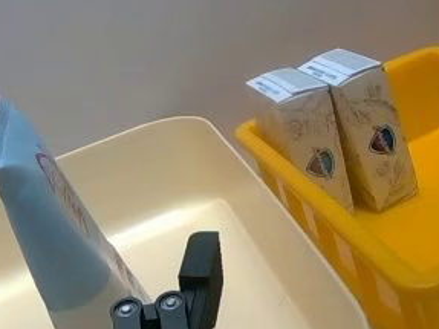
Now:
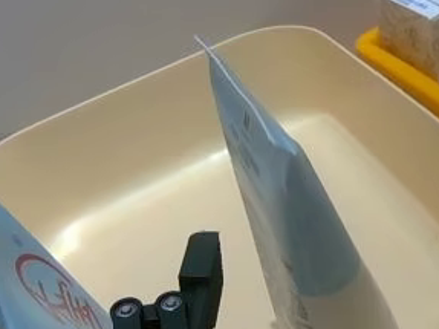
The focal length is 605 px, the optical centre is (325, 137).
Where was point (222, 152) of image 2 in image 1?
[122, 234]
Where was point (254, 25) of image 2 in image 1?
[155, 117]
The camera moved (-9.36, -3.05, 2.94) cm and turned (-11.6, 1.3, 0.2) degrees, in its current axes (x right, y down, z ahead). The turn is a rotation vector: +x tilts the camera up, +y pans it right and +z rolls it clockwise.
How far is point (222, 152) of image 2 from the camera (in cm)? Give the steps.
Match in image 1: (122, 234)
Lens distortion: small
Without the rotation = (122, 234) rotated by (11.6, -1.3, -0.2) degrees = (109, 112)
Parallax in x = 109 - 222 = -113 px
Pixels from centre = 109 - 325 = -216 px
Depth = (focal length * move right - pixels from centre * move ahead) / parallax = (605 * (-9.36) - (-216) * 2.94) / (-113) = (-5662.8 - (-635.04)) / (-113) = -5027.76 / (-113) = 44.5 cm
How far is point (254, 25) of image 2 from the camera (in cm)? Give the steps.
Match in image 1: (155, 117)
Lens distortion: small
Without the rotation = (155, 117) rotated by (11.6, -1.3, -0.2) degrees = (135, -8)
Parallax in x = 135 - 254 = -119 px
Pixels from centre = 135 - 325 = -190 px
Depth = (focal length * move right - pixels from centre * move ahead) / parallax = (605 * (-9.36) - (-190) * 2.94) / (-119) = (-5662.8 - (-558.6)) / (-119) = -5104.2 / (-119) = 42.9 cm
